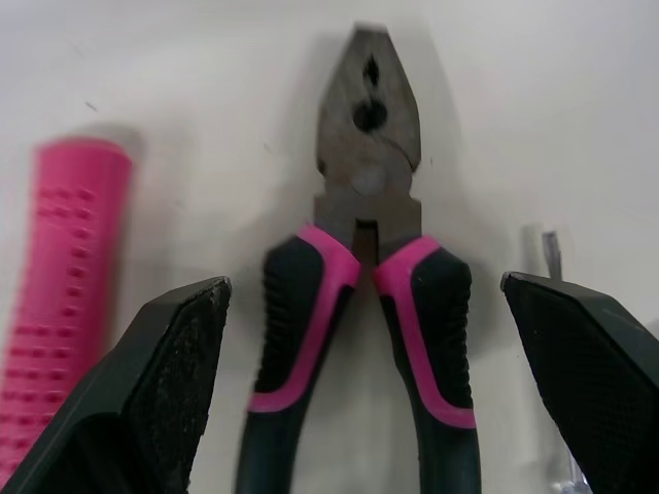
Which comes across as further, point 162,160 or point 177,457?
point 162,160

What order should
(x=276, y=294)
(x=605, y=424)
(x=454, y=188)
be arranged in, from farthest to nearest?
(x=454, y=188), (x=276, y=294), (x=605, y=424)

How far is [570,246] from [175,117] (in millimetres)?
123

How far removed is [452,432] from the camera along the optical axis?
8.8 centimetres

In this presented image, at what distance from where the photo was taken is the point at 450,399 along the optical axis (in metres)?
0.089

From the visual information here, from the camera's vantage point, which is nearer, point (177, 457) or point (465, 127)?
point (177, 457)

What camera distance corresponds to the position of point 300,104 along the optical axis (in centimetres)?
12.3

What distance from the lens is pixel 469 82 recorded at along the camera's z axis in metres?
0.124

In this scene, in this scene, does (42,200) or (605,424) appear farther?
(42,200)

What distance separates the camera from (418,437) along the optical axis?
93 millimetres

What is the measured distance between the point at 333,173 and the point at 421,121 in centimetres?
3.9

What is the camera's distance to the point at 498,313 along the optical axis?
0.112 meters

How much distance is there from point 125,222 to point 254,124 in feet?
0.156

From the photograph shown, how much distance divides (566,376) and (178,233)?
0.103m

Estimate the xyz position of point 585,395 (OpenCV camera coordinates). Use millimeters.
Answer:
(45, 26, 71)

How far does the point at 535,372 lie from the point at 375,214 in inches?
2.03

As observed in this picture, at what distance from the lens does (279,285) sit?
93mm

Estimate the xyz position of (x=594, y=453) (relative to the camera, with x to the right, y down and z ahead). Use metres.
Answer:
(0.046, 0.035, 0.070)

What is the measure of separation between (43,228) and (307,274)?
6.9cm

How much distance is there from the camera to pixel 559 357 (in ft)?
0.258

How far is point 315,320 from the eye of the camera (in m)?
0.091

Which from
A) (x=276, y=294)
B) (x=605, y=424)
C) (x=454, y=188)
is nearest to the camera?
(x=605, y=424)

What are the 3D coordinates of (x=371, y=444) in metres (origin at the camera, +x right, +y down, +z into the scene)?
(0.011, 0.053, 0.110)
